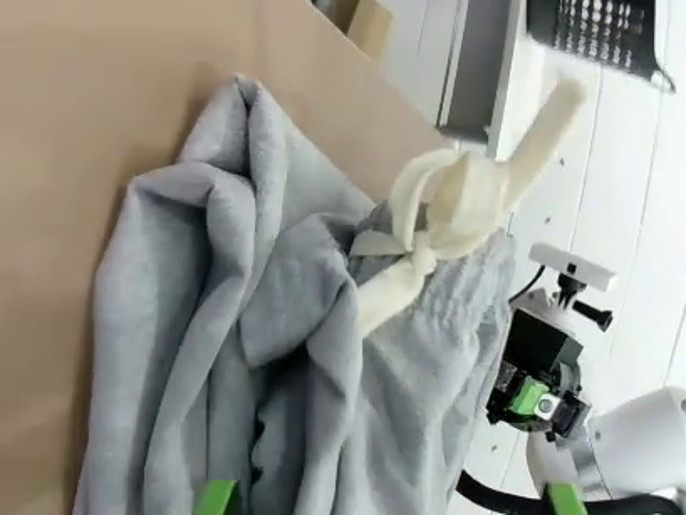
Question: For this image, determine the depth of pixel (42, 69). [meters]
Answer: 0.111 meters

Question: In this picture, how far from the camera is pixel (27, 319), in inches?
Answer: 4.8 inches

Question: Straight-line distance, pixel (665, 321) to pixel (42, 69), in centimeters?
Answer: 172.1 centimeters

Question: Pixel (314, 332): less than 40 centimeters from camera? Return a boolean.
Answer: true

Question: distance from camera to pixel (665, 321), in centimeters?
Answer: 152.5 centimeters

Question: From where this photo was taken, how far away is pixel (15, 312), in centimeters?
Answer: 11.8 centimeters

